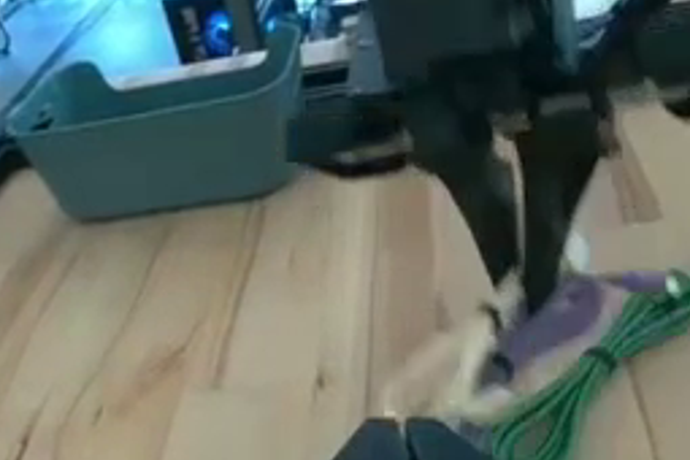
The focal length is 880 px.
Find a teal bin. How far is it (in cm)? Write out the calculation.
Position in the image: (171, 144)
Opposite edges: (27, 157), (298, 105)
Size in the image = √((298 - 27)² + (157 - 105)²) = 276 px
Real size ≈ 19.7 cm
Distance from the camera = focal length · real size / size in the image = 880 · 19.7 / 276 = 62.8 cm
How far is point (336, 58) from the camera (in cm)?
78.2
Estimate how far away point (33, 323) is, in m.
0.56
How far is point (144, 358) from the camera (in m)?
0.51
